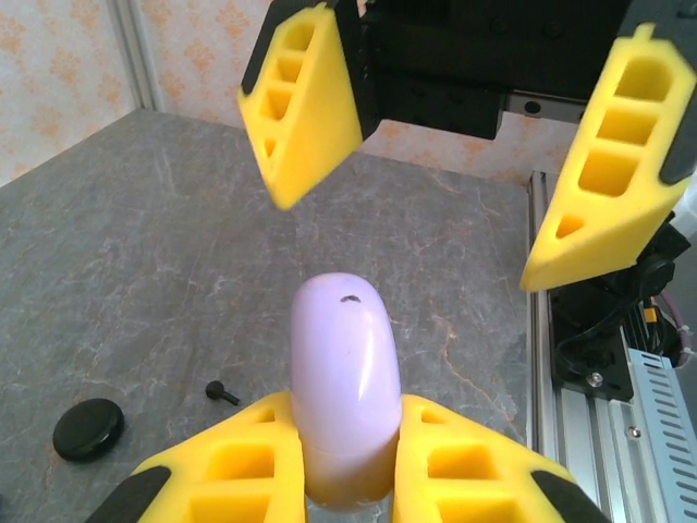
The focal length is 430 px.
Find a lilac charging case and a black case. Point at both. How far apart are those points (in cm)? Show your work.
Lilac charging case: at (343, 381), depth ≈ 7.1 cm
Black case: at (88, 428), depth ≈ 32.6 cm
Offset across the image ≈ 22.3 cm
Depth offset = 32.6 − 7.1 = 25.5 cm
Straight-line distance = √(offset across the image² + depth offset²) = √(22.3² + 25.5²) = 33.9 cm
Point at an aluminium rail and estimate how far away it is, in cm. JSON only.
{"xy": [610, 437], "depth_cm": 36.7}
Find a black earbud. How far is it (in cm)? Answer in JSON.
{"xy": [215, 389], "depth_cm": 36.9}
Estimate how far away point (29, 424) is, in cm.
34.5
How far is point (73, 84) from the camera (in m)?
0.686
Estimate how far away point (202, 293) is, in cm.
46.1
